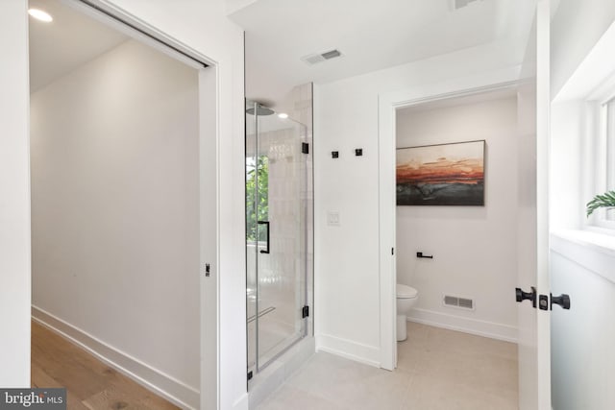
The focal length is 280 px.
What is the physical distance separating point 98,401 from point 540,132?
2.83m

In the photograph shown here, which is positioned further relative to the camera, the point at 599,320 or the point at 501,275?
the point at 501,275

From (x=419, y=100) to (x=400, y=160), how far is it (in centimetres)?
114

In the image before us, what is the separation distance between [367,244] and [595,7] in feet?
5.74

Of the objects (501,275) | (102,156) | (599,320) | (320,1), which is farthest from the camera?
(501,275)

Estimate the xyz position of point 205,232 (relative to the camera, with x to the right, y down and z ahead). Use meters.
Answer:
(-0.57, 0.15, 1.56)

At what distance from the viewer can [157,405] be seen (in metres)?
1.80

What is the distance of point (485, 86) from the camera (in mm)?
1864

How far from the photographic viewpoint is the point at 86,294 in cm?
238

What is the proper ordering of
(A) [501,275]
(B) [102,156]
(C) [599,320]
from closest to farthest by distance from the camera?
1. (C) [599,320]
2. (B) [102,156]
3. (A) [501,275]

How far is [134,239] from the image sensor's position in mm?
2018

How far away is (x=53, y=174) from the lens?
269cm

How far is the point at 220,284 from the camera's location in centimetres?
154

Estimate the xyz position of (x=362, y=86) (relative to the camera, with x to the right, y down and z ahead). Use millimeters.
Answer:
(454, -971, 2309)

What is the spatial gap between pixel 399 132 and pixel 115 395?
11.2 feet

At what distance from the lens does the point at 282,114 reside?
88.3 inches

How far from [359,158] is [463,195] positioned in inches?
51.3

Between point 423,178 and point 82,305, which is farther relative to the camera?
point 423,178

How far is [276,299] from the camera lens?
7.45 ft

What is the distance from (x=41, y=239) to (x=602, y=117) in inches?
179

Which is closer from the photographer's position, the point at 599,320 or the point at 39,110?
the point at 599,320

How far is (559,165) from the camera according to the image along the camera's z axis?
1.59 meters

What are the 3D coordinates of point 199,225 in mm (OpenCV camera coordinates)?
(-653, 122, 1697)
